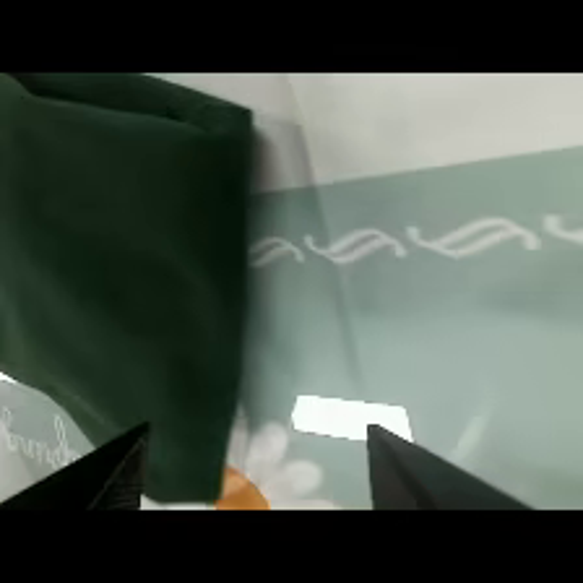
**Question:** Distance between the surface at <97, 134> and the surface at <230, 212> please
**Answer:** around 6 centimeters

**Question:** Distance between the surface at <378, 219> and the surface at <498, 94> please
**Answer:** around 5 centimeters

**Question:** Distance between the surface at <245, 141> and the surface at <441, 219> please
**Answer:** around 7 centimeters

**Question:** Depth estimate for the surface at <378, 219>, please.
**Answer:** around 18 centimeters

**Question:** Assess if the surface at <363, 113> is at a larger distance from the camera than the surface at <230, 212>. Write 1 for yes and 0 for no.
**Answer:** 0

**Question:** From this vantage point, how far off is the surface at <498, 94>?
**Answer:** around 15 centimeters

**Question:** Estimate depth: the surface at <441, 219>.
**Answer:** around 17 centimeters

